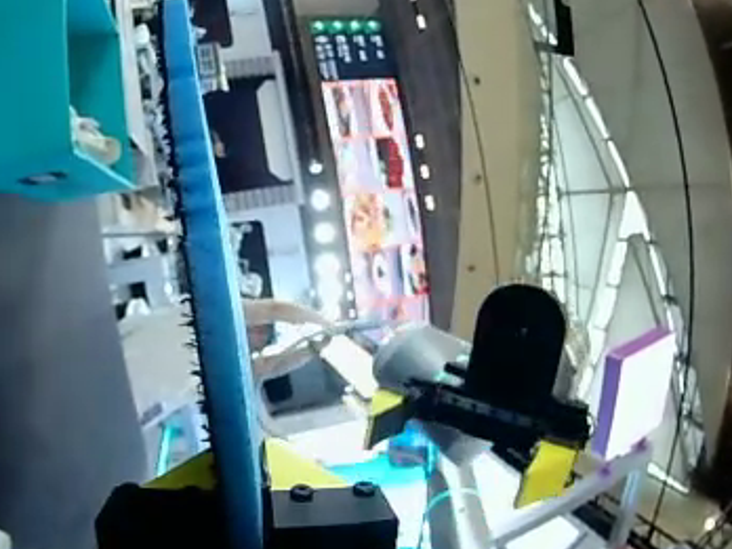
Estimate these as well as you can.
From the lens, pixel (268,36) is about 6.30 m away.
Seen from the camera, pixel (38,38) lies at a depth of 0.29 m.
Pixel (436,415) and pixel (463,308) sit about 6.53 m from each other.
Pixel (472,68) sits 5.25 m from the camera.
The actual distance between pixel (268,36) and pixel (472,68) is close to 3.30 m.
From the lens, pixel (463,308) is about 6.65 m away.
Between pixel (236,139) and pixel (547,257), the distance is 4.83 m.
